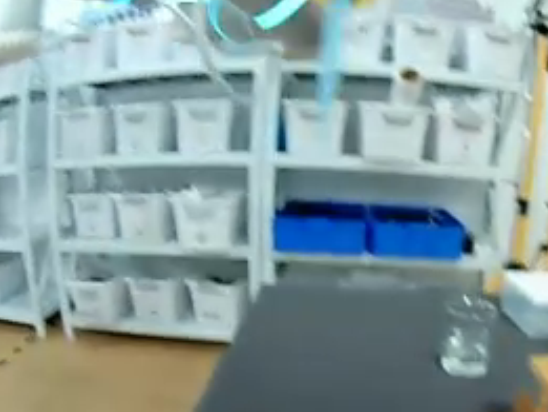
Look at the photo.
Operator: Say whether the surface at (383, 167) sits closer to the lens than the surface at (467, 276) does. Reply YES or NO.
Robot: YES
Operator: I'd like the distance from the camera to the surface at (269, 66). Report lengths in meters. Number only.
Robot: 1.90
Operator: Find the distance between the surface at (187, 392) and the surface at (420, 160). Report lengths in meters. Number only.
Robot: 1.46
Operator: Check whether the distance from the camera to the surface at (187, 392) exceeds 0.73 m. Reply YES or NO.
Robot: YES
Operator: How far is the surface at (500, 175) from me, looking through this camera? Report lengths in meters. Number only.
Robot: 1.80
